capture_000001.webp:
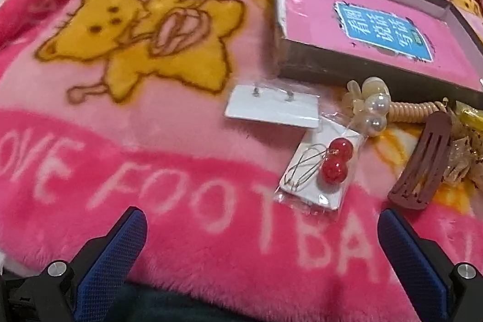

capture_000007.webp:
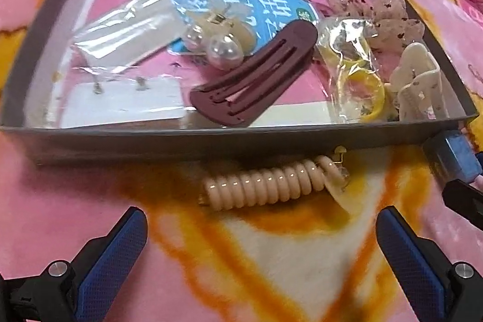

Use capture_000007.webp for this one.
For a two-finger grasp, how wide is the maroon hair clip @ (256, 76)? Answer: 0.032 metres
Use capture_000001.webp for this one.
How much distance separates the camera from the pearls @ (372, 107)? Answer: 0.195 metres
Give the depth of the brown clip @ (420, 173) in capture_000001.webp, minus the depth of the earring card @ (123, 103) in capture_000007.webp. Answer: 0.058 metres
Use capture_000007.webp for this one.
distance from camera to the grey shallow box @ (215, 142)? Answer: 0.120 metres
